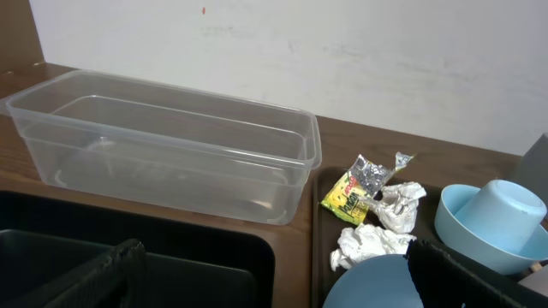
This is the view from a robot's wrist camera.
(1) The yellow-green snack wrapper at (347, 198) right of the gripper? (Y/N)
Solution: Y
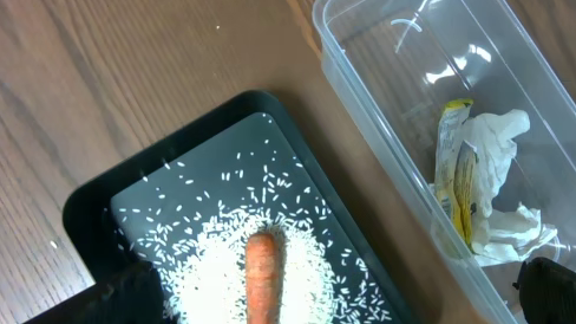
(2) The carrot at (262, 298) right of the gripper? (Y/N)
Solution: N
